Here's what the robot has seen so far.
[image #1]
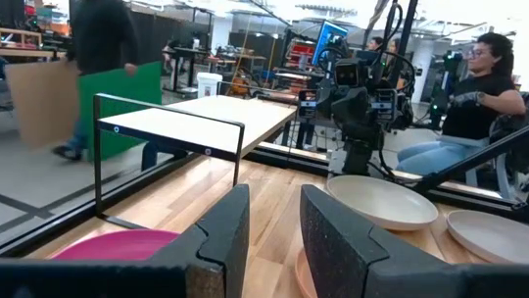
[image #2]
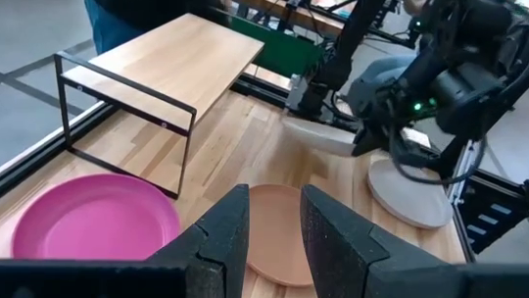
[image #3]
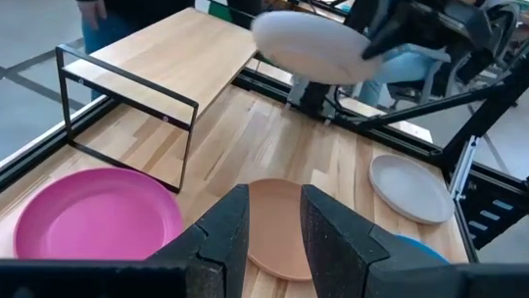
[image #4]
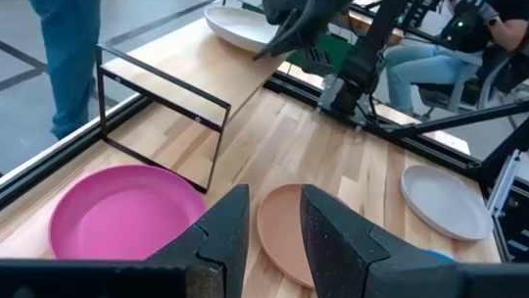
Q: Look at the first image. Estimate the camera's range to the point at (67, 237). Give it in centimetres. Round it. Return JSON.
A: {"value_cm": 39}
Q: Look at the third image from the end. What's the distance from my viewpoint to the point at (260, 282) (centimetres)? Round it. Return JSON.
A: {"value_cm": 44}
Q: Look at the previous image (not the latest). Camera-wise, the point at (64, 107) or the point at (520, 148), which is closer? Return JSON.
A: {"value": "point at (64, 107)"}
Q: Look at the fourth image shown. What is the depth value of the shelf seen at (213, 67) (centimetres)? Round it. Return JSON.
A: {"value_cm": 51}
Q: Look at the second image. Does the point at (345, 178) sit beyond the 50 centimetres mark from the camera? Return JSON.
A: {"value": true}
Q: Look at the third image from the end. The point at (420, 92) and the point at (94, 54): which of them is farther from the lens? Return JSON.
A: {"value": "point at (94, 54)"}
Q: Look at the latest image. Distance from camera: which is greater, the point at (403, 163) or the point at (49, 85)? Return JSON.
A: {"value": "point at (49, 85)"}
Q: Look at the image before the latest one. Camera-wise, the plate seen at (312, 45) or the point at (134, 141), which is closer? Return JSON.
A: {"value": "plate seen at (312, 45)"}
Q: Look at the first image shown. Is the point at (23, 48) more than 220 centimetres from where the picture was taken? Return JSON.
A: {"value": true}
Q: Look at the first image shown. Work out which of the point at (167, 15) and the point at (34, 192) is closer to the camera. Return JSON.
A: {"value": "point at (34, 192)"}
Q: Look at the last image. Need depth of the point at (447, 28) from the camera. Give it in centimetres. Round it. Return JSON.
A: {"value_cm": 170}
